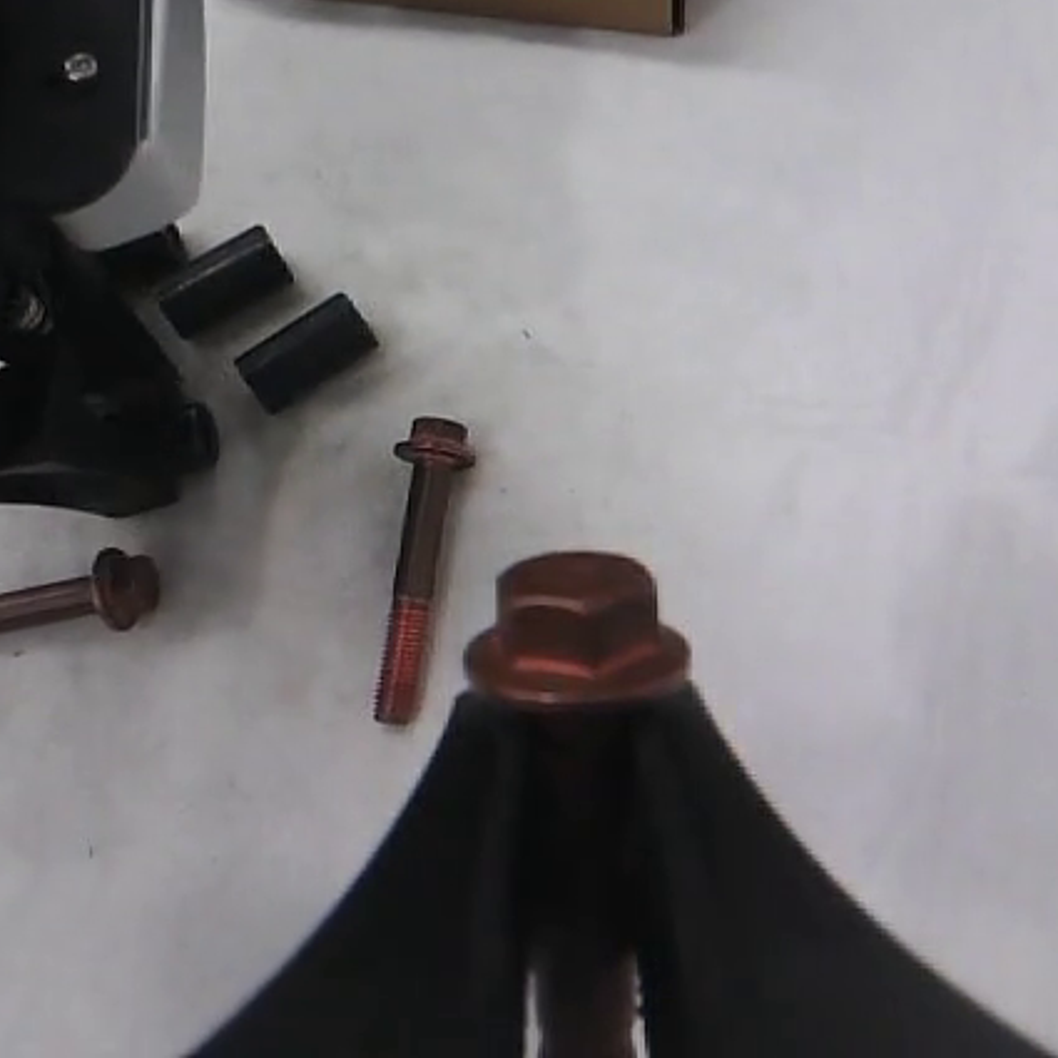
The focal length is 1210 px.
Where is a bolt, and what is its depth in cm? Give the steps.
Location: (439, 449)
Endpoints: (412, 719), (438, 419)
Span in the image = √((438 - 412)² + (719 - 419)²) = 301 px
Actual span ≈ 7.3 cm
Distance = focal length × actual span / span in the image = 1210 × 7.3 / 301 = 29.3 cm
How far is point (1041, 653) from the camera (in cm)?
28.4
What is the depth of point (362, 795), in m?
0.285
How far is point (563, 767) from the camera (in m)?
0.101
